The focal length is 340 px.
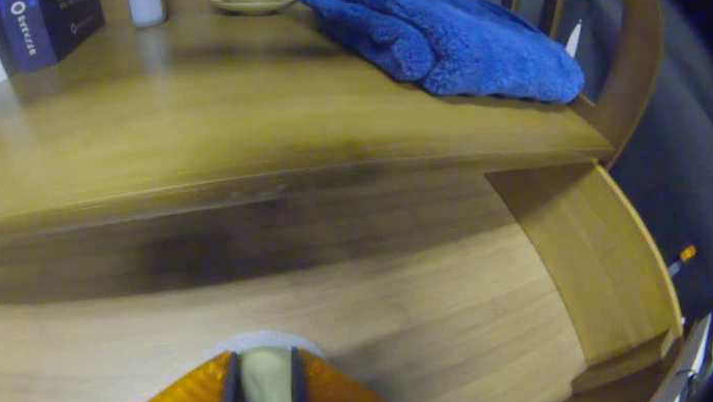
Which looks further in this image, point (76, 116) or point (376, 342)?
point (376, 342)

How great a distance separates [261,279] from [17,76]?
0.277 metres

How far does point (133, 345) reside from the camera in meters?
0.146

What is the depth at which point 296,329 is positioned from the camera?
17.9cm

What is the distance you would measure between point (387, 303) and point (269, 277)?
0.253 feet

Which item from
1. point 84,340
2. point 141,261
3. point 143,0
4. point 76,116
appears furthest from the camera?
point 143,0

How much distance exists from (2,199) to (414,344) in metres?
0.226

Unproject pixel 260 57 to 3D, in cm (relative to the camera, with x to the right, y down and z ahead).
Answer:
(-5.1, -9.9, 17.9)

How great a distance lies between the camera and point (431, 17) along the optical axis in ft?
0.484

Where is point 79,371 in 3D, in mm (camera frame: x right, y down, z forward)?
(-154, 114, 121)

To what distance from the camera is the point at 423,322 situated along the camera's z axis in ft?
0.656

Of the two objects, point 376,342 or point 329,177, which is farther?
point 376,342

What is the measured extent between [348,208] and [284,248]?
6.4 centimetres

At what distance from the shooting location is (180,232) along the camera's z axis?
0.690ft

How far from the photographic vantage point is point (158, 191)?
9.1cm

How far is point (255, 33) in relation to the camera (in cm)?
21.7

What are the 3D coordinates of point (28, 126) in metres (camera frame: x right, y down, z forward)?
(-0.155, -0.050, 0.104)

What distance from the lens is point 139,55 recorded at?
173 millimetres

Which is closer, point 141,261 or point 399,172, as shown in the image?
point 399,172

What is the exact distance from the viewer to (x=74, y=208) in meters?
0.079

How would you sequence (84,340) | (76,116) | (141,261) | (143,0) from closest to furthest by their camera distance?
1. (76,116)
2. (84,340)
3. (141,261)
4. (143,0)

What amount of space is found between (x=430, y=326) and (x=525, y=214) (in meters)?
0.154

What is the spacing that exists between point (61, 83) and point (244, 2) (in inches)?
7.30
